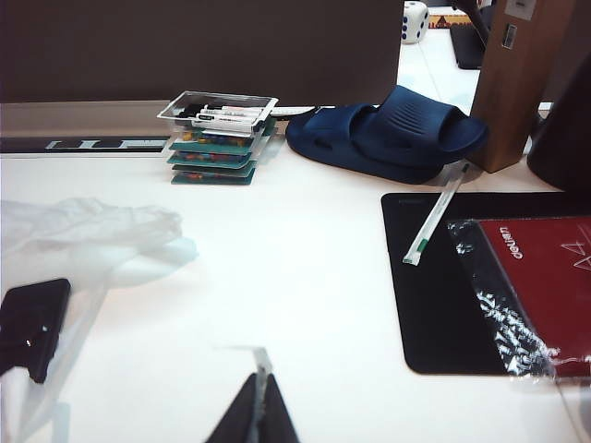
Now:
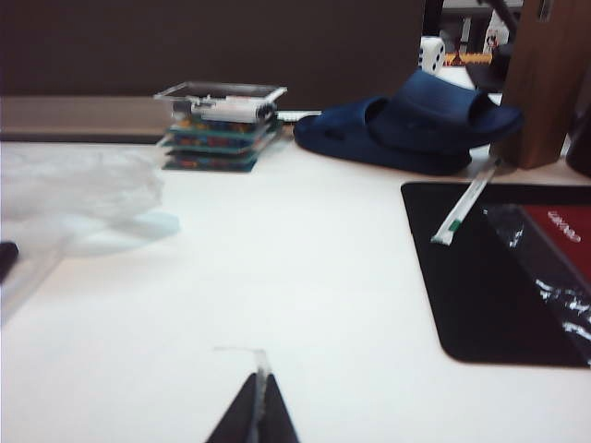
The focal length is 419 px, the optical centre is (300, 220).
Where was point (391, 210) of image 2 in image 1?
[372, 226]
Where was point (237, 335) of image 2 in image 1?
[255, 357]
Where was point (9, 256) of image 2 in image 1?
[65, 292]
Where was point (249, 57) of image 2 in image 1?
[240, 60]
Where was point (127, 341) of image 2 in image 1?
[175, 366]
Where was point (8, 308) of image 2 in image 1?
[77, 340]
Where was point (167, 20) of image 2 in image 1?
[159, 29]
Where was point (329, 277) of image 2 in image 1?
[322, 299]
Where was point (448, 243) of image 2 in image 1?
[416, 263]
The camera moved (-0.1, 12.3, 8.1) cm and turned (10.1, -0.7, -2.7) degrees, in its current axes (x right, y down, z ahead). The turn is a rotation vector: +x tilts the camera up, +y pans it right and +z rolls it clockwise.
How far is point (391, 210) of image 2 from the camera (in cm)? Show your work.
In image 1: (372, 226)
Lens distortion: small
With the camera's turn undone = (372, 226) rotated by (-10.1, 0.7, 2.7) degrees = (377, 305)
Shift in y = 305 - 210 = 95 px
Pixels from centre = 305 - 220 = 85 px
Depth = (focal length * move down - pixels from centre * move ahead) / shift = (419 * 12.3 - 85 * 8.1) / 95 = (5153.7 - 688.5) / 95 = 4465.2 / 95 = 47.0 cm
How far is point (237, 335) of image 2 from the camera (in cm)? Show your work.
In image 1: (255, 357)
Lens distortion: small
With the camera's turn undone = (255, 357) rotated by (-10.1, 0.7, 2.7) degrees = (248, 442)
Shift in y = 442 - 335 = 107 px
Pixels from centre = 442 - 220 = 222 px
Depth = (focal length * move down - pixels from centre * move ahead) / shift = (419 * 12.3 - 222 * 8.1) / 107 = (5153.7 - 1798.2) / 107 = 3355.5 / 107 = 31.4 cm
